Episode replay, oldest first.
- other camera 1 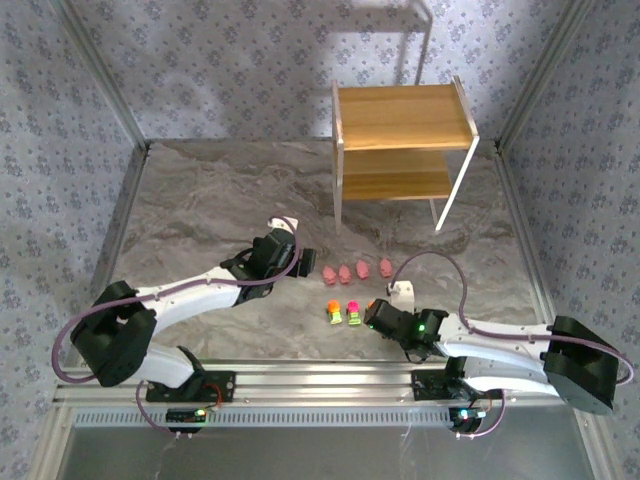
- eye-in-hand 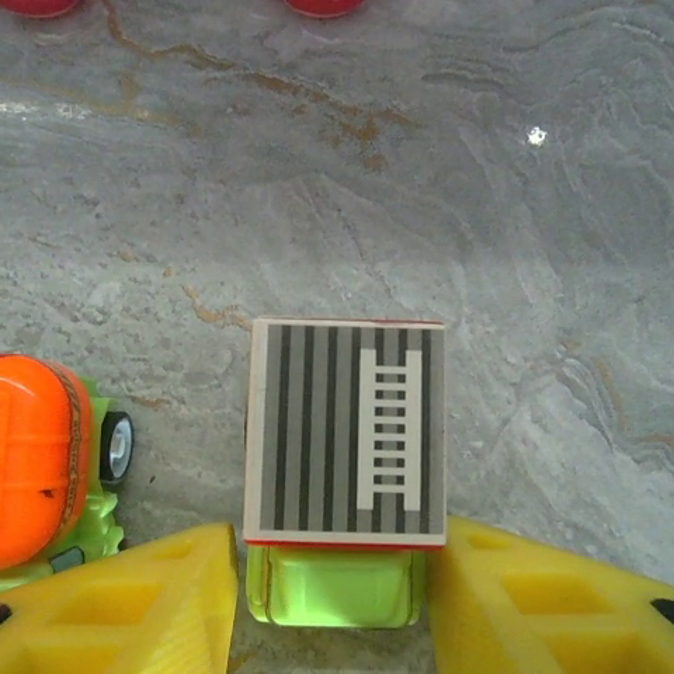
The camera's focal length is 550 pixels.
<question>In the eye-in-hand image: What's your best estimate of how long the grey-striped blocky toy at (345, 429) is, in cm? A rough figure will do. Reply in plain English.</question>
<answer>Along its longest axis, the grey-striped blocky toy at (345, 429) measures 4 cm.</answer>
